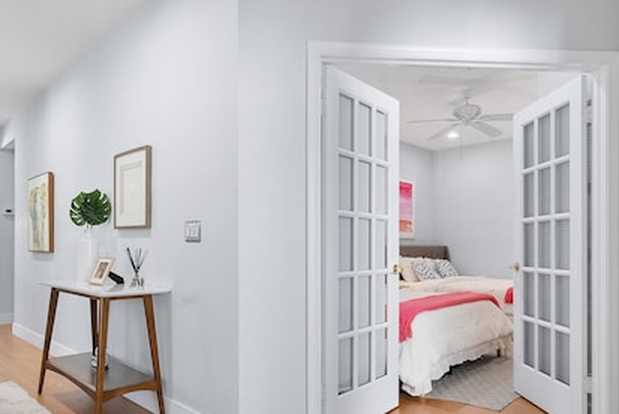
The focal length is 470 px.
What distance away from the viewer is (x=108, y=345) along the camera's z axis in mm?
3382

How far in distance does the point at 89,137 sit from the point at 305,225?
2404mm

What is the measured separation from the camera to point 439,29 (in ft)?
7.90

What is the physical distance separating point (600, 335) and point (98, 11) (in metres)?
3.67

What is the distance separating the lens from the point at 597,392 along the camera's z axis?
233cm

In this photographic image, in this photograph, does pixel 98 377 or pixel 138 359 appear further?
pixel 138 359

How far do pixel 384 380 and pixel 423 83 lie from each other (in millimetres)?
2854

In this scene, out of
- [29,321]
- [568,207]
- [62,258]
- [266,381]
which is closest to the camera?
[266,381]

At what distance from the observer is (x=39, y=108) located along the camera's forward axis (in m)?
4.96

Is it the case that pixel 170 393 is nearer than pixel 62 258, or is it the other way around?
pixel 170 393

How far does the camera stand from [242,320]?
7.40ft

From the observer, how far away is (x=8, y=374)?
376cm

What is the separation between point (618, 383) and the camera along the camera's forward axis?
2279 millimetres

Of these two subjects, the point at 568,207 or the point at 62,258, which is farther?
the point at 62,258

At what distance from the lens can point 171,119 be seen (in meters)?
2.88

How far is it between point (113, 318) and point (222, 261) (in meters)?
1.47

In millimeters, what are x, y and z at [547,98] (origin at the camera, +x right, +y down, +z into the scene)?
(1490, -670, 2913)

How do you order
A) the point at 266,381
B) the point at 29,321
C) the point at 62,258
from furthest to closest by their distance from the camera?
the point at 29,321
the point at 62,258
the point at 266,381

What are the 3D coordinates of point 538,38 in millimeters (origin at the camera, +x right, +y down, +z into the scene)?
(1179, -856, 2425)

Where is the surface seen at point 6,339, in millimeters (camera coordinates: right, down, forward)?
(-3302, 1467, 5170)

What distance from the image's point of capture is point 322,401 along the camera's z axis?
2329mm

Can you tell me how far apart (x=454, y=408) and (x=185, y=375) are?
5.65 feet

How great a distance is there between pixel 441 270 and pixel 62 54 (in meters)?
4.77
